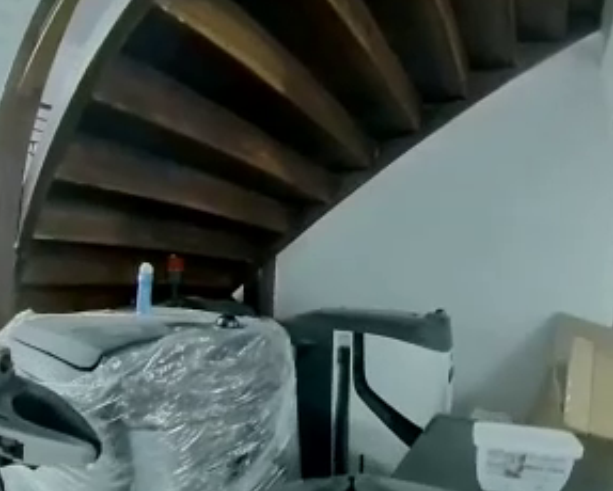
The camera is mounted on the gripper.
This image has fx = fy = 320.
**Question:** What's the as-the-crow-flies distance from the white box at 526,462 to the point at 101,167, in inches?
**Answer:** 51.2 inches

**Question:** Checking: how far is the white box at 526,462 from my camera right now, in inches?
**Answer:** 12.7 inches

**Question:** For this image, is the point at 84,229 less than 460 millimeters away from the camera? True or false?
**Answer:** False

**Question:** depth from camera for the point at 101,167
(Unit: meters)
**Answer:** 0.984 meters

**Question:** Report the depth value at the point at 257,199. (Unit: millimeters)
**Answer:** 1565 millimeters

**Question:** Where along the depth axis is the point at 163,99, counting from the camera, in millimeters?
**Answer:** 914 millimeters

